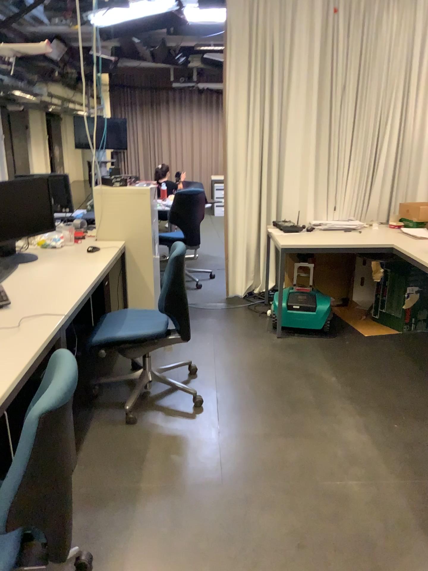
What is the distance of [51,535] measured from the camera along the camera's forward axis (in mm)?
1286

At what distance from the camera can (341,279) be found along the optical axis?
174 inches

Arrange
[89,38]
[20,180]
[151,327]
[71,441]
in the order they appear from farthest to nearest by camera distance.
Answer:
[89,38], [20,180], [151,327], [71,441]

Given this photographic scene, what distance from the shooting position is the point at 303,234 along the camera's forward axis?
12.6ft

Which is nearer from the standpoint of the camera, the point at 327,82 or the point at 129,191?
the point at 129,191

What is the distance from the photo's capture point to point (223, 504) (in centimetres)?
198

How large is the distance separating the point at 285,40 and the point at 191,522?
364cm

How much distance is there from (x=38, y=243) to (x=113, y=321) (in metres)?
0.77

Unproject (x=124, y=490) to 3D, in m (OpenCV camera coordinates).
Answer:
(-0.39, 0.89, 2.05)

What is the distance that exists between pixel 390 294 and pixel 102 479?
265cm

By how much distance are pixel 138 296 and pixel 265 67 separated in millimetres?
2177

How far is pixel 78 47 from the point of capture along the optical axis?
3127mm

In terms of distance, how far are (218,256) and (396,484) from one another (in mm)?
3052

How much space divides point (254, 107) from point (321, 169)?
803 mm

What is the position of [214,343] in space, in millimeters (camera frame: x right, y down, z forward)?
(-7, 443, 3531)

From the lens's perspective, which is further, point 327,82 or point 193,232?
point 193,232

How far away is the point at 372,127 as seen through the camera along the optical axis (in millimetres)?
4109

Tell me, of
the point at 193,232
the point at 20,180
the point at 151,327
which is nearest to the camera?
the point at 151,327

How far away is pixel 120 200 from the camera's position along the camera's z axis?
348 cm

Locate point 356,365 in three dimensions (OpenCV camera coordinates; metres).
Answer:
(0.95, 0.55, 3.19)

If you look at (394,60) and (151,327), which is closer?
(151,327)

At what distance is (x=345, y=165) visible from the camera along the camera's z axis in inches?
166

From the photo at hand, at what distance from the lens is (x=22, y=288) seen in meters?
2.45
